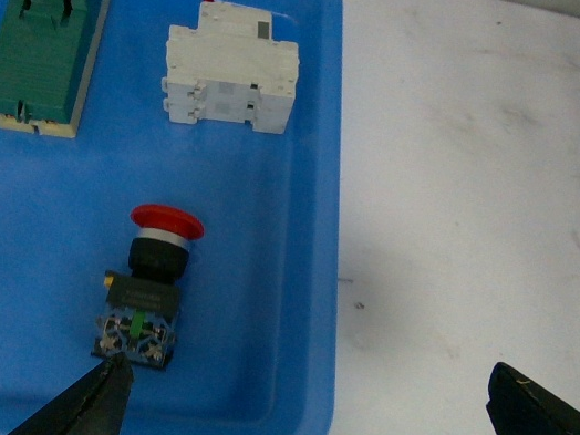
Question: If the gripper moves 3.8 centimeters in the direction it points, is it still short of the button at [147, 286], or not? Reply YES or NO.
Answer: YES.

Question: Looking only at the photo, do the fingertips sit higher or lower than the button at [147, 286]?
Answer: Lower.

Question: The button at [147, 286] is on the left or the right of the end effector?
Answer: Left.

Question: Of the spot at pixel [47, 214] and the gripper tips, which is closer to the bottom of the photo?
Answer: The gripper tips.

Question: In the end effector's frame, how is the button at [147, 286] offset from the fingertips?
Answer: 6.1 centimeters left, 4.0 centimeters down, 9.3 centimeters forward.

